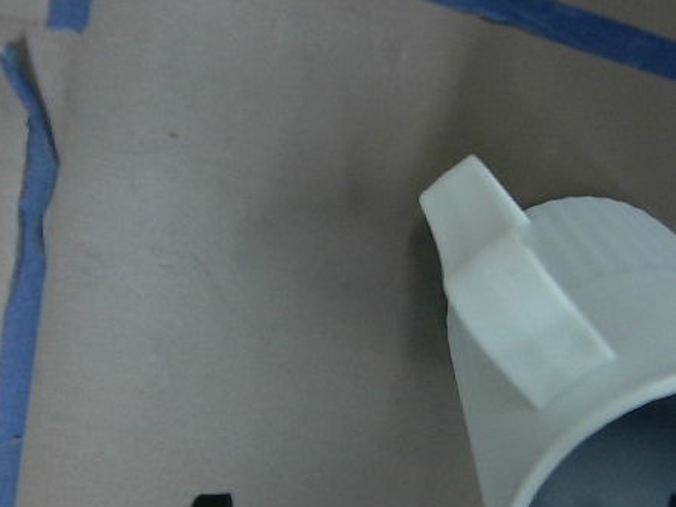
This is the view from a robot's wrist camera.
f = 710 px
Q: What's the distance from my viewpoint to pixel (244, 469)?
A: 0.245 meters
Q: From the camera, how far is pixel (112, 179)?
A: 0.203 meters
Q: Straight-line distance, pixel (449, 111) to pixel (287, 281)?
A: 0.069 meters
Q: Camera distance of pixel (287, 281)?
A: 0.215 meters
